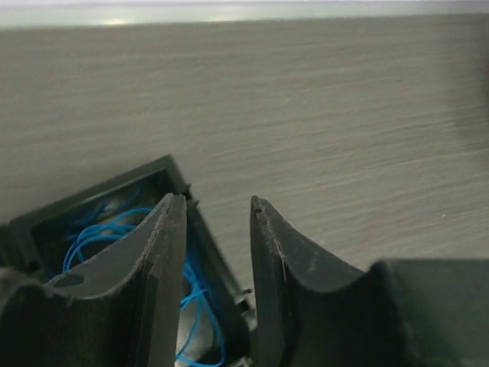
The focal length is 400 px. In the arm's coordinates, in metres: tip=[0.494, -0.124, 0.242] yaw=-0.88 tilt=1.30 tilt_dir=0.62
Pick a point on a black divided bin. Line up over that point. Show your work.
Black divided bin: pixel (32, 243)
Spot straight below the gripper: (161, 278)
Offset right in the image ≈ -0.091 m
Offset up in the image ≈ 0.009 m
Image right, in the arm's axes = (cos(yaw), sin(yaw)) = (cos(-0.88), sin(-0.88)) = (0.637, -0.771)
Image up, in the arm's axes = (-sin(yaw), cos(yaw)) = (0.771, 0.637)
Move = offset right * image right + offset up * image up = -0.091 * (0.637, -0.771) + 0.009 * (0.771, 0.637) = (-0.051, 0.076) m
Target = tip + move = (0.494, -0.124) + (-0.051, 0.076) = (0.443, -0.048) m
Distance to move = sqrt((-0.051)^2 + 0.076^2) = 0.092 m
Already lined up (within 0.02 m)? 0.092 >= 0.02, so no
